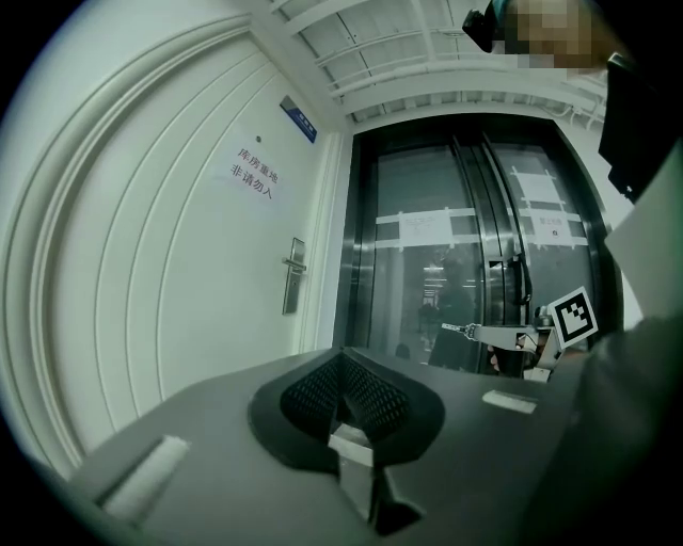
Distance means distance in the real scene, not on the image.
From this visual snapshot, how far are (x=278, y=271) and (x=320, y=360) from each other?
571mm

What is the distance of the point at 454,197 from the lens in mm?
870

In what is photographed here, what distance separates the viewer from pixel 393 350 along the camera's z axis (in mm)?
867

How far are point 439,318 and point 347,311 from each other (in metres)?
0.52

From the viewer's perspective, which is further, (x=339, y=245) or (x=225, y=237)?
(x=339, y=245)

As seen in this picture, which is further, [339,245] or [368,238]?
[368,238]

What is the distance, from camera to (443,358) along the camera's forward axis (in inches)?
28.79

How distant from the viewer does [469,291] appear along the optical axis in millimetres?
740

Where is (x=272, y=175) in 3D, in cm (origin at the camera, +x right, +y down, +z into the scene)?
(-26.6, -37.4, 55.1)

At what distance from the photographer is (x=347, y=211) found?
41.55 inches

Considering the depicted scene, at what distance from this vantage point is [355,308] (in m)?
1.00

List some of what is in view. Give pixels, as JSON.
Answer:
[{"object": "key", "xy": [454, 327]}]

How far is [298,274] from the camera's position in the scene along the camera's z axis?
695 mm

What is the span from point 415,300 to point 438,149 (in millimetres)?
1188

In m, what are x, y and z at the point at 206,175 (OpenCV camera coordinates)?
(-0.383, -0.272, 0.340)

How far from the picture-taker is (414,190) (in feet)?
3.30

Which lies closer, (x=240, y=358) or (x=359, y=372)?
(x=359, y=372)

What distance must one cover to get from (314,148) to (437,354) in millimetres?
1338
